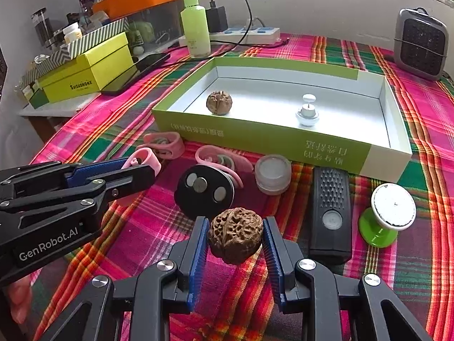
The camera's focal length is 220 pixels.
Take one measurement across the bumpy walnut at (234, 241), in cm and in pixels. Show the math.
Actual span ≈ 3.0 cm
Edges: (234, 264), (236, 207)
Apparent span = √((236 - 234)² + (264 - 207)²) = 57 px
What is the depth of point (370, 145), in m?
0.137
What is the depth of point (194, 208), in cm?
15.3
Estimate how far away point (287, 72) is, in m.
0.266
